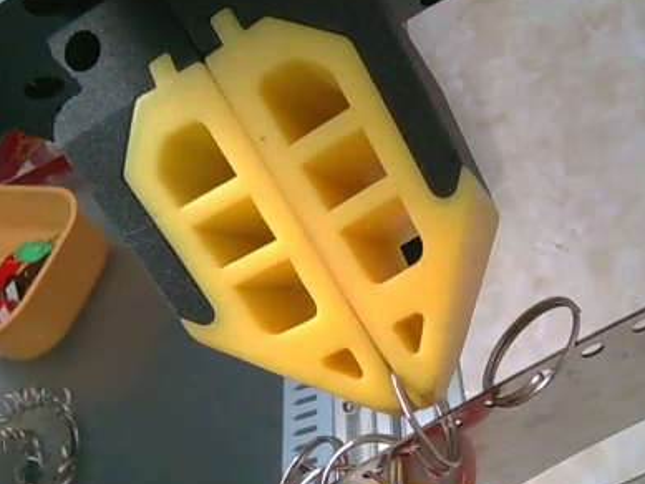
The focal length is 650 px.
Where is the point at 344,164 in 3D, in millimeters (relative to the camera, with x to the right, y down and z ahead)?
(3, -12, 100)

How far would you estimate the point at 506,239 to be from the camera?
42.6cm

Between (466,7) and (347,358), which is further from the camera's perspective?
(466,7)

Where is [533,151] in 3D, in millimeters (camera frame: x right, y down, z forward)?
(150, -64, 454)

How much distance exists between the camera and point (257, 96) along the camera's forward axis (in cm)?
9.7

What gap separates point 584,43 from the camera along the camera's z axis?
48.5cm

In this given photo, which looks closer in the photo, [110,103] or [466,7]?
[110,103]

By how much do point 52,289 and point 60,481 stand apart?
16.5cm

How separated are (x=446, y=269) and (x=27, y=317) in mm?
554

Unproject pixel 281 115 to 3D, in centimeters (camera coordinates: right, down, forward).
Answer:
(-0.6, -1.9, 9.9)

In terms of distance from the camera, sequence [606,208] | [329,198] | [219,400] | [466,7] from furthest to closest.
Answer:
[466,7], [219,400], [606,208], [329,198]

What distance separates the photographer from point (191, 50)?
9.9cm

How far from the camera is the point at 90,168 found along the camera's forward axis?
10.5cm

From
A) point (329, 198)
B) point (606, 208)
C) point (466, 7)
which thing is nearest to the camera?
point (329, 198)

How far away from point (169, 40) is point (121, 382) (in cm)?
49.4

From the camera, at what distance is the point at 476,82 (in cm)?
52.5

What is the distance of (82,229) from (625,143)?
1.530ft

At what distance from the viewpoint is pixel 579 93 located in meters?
0.461

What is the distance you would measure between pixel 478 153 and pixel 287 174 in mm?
406

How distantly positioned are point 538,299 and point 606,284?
0.041m

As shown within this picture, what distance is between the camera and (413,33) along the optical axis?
604 mm

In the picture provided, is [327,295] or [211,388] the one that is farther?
[211,388]

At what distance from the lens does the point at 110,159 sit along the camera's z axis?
0.104 m
